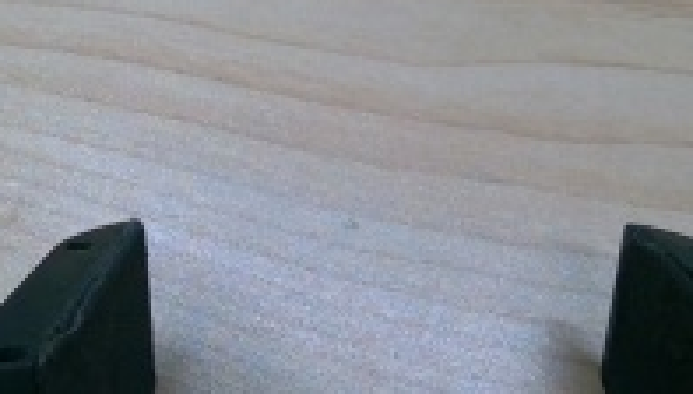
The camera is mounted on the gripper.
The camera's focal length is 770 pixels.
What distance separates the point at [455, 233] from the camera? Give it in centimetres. 11.7
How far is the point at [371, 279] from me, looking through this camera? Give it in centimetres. 11.2
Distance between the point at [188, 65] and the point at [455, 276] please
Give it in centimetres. 5.9
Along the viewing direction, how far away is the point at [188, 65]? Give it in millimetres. 134
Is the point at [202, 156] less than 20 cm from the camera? Yes.
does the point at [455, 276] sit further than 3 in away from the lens Yes.
